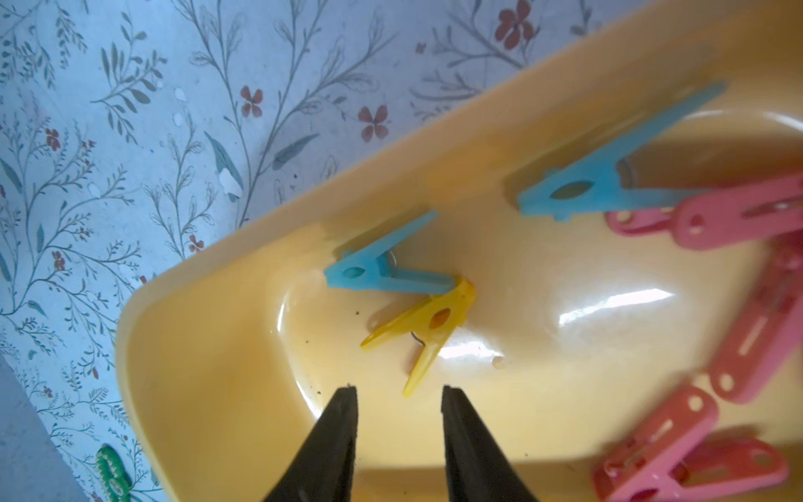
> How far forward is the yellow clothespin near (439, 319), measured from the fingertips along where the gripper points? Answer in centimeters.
3.0 centimeters
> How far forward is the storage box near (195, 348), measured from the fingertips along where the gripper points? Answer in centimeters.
2.5 centimeters
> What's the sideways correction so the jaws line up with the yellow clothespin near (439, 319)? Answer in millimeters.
17 millimeters to the right
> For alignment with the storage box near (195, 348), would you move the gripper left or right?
Left
